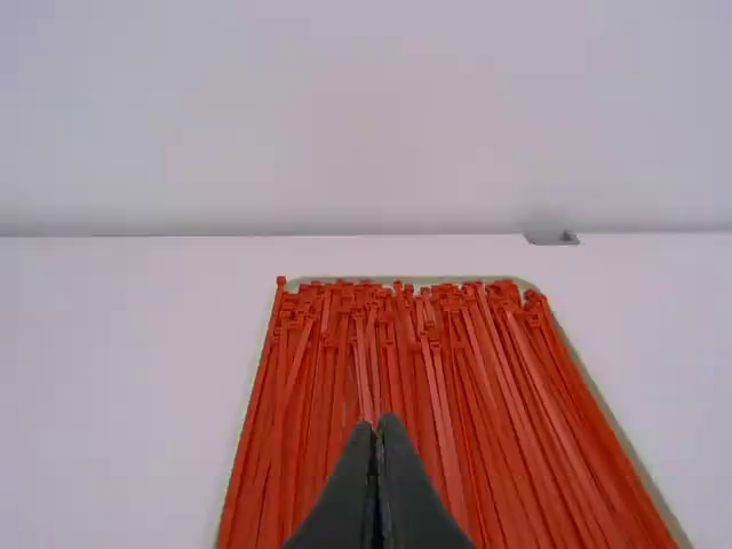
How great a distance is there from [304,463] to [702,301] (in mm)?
426

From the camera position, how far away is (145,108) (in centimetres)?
49.5

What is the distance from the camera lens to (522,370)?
35.6cm

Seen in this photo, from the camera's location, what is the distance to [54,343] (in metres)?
0.38

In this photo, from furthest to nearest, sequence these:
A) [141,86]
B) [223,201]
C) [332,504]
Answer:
[223,201] → [141,86] → [332,504]

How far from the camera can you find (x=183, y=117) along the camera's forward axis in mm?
503

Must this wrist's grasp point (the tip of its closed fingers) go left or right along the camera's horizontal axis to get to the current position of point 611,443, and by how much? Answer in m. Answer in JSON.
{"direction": "right", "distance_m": 0.159}

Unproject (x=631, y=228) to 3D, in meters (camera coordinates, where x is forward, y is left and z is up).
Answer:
(0.610, -0.352, 0.070)

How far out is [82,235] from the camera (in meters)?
0.57

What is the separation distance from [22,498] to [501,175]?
1.775 feet

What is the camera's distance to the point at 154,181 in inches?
21.25

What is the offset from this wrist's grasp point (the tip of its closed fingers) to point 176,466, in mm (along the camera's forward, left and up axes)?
(191, 129, -87)

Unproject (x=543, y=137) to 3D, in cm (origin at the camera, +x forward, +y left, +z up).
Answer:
(54.0, -20.4, 17.1)

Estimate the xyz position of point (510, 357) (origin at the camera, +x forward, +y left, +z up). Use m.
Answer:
(0.365, -0.110, -0.064)

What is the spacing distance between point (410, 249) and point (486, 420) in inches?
10.16

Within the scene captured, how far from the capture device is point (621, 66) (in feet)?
1.65

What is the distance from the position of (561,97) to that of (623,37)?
8.5 cm

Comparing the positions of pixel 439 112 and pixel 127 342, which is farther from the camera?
pixel 439 112

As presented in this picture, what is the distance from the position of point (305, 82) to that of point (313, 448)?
0.39 metres

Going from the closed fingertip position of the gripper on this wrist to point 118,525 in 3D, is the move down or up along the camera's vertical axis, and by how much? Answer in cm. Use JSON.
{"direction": "down", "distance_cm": 10.7}

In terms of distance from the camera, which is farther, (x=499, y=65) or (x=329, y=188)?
(x=329, y=188)

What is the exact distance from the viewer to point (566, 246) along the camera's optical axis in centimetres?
54.5

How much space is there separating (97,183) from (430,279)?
0.42 m

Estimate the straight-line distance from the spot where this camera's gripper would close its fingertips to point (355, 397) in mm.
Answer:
245

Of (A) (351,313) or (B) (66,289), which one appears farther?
(B) (66,289)

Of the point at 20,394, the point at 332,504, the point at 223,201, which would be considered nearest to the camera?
the point at 332,504

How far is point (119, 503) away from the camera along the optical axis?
0.869 ft
